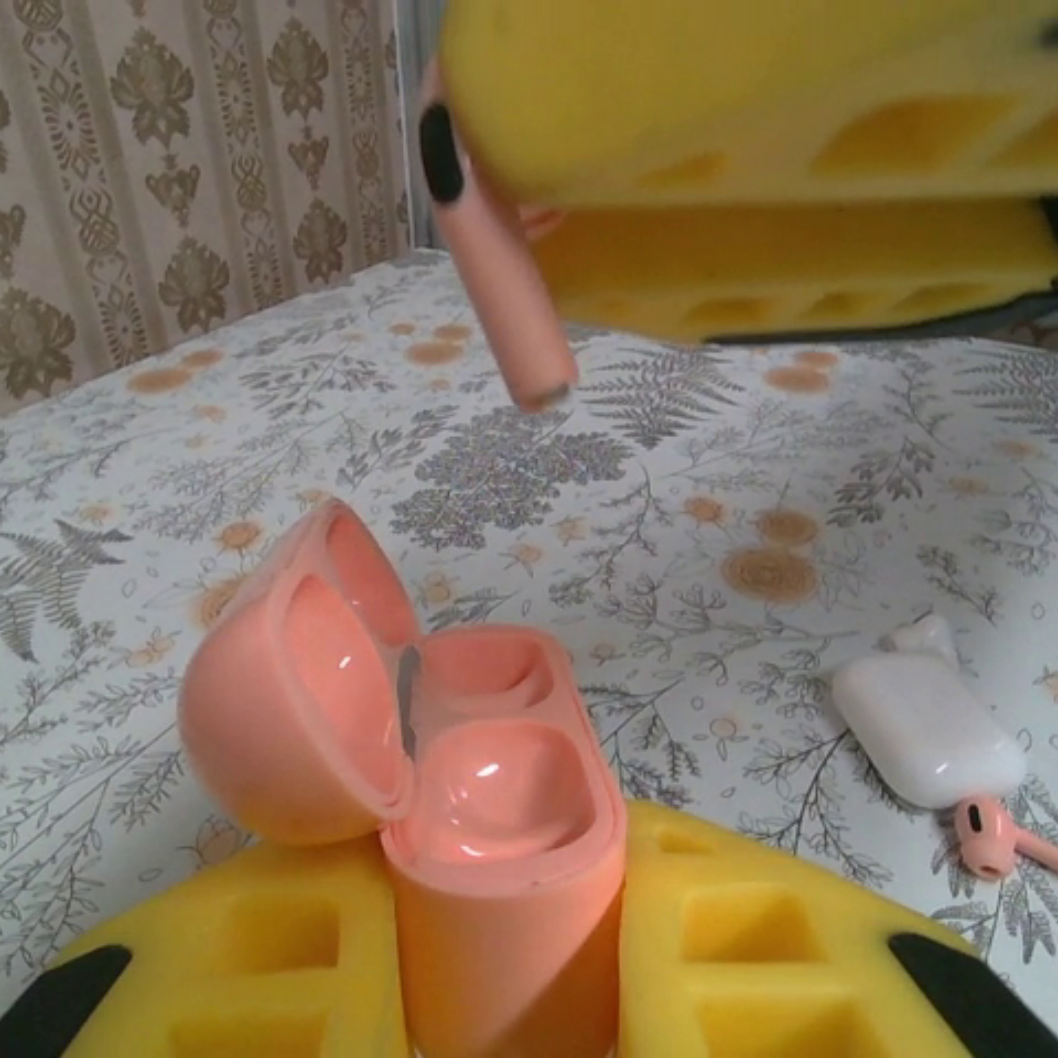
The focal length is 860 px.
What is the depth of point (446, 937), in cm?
6.7
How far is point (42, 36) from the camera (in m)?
0.519
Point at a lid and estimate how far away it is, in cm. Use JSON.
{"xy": [296, 688], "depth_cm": 6.3}
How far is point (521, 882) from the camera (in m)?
0.065
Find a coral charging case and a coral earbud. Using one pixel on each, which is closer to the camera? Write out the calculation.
Coral charging case: pixel (492, 799), depth ≈ 7.6 cm
Coral earbud: pixel (992, 838), depth ≈ 24.2 cm
Compare the depths: 7.6 < 24.2
Answer: coral charging case
